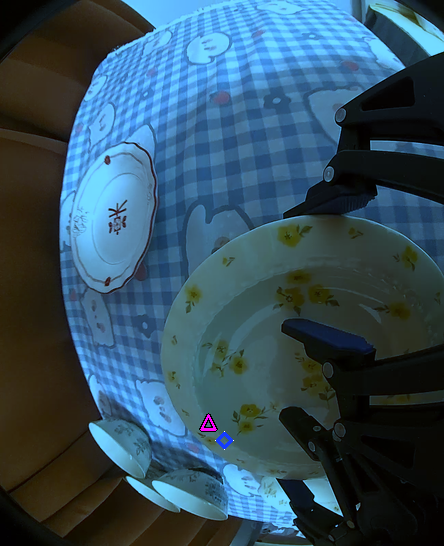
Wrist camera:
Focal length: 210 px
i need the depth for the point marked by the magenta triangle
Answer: 12.9 cm
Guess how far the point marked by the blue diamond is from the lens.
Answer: 12.7 cm
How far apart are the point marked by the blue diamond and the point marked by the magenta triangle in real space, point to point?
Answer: 2.3 cm
